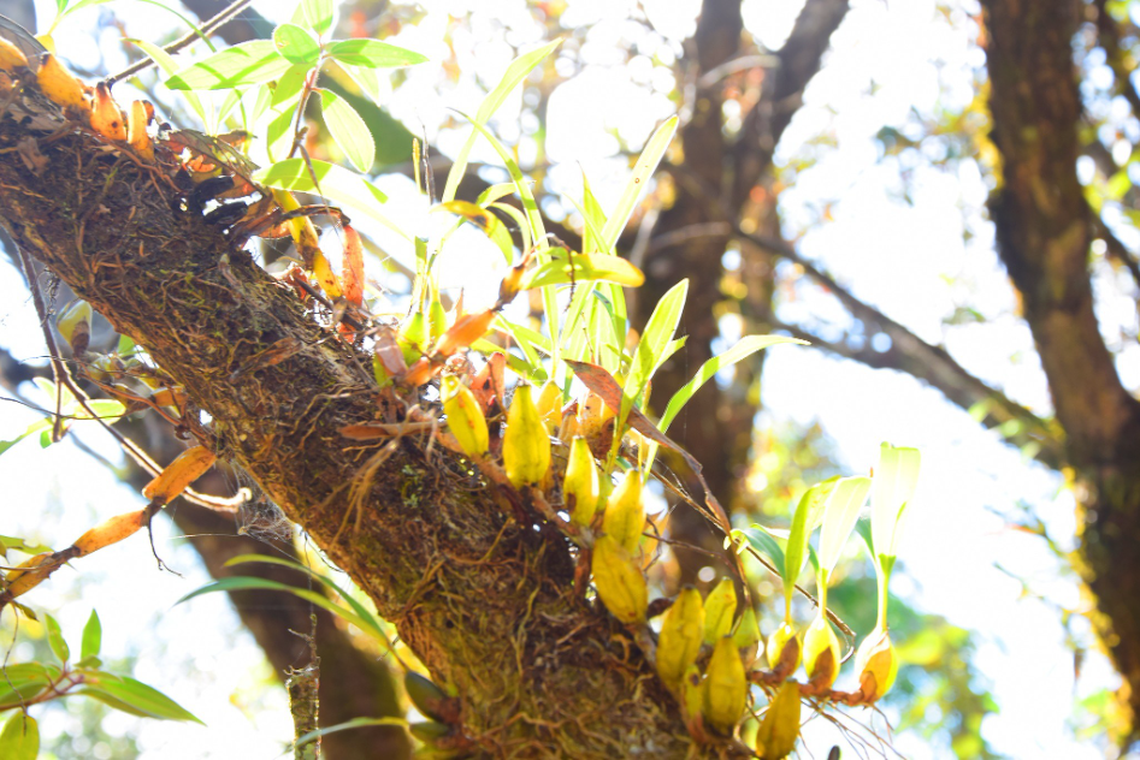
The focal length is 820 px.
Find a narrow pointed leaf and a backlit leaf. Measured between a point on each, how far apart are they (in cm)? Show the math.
Narrow pointed leaf: pixel (494, 106), depth ≈ 36.1 cm
Backlit leaf: pixel (232, 67), depth ≈ 33.3 cm
Offset in the image plane ≈ 10.4 cm
Depth offset = 36.1 - 33.3 = 2.8 cm
Straight-line distance = sqrt(offset in the image plane^2 + depth offset^2) = sqrt(10.4^2 + 2.8^2) = 10.8 cm
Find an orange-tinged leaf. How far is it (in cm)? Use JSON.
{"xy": [353, 267], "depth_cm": 35.8}
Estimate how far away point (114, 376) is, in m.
0.381
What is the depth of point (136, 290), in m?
0.322
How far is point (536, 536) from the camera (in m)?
0.307
